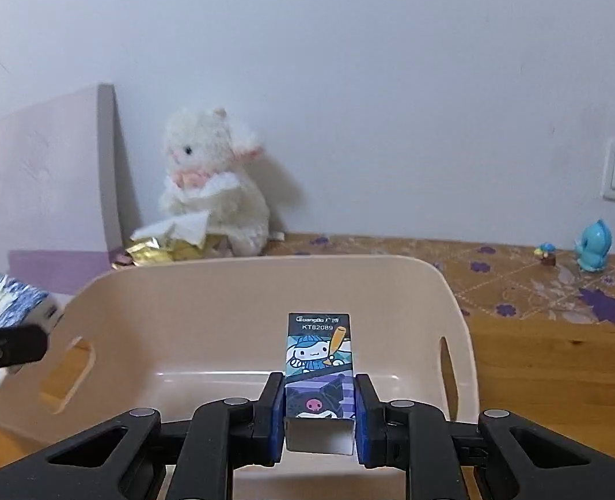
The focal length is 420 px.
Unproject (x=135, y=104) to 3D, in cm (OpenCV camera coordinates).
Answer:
(-29.1, -25.1, 66.8)

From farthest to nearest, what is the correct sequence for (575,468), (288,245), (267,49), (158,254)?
(288,245) → (267,49) → (158,254) → (575,468)

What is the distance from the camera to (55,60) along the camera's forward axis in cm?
67.3

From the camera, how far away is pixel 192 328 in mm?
380

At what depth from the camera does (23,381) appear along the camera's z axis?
0.243 m

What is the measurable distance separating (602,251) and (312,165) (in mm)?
427

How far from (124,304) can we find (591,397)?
1.408 ft

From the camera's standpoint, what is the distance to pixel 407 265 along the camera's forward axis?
325mm

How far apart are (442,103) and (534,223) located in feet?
0.697

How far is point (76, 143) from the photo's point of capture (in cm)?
66.6

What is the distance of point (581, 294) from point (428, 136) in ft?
0.945

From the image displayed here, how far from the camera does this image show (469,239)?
1.977 ft

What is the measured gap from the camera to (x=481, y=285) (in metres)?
0.496

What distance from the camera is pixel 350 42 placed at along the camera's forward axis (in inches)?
21.15

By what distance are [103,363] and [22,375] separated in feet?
0.327

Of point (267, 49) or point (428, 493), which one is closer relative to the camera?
point (428, 493)

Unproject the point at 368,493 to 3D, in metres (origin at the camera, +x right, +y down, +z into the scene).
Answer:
(0.025, 0.101, 0.158)

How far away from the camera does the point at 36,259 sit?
0.766 meters

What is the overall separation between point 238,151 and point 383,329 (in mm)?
325

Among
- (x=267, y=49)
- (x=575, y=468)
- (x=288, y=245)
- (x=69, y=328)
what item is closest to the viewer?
(x=575, y=468)

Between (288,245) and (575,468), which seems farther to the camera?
(288,245)

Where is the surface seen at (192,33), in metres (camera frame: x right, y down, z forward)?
(-0.177, -0.334, 0.590)

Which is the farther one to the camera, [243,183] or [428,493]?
[243,183]
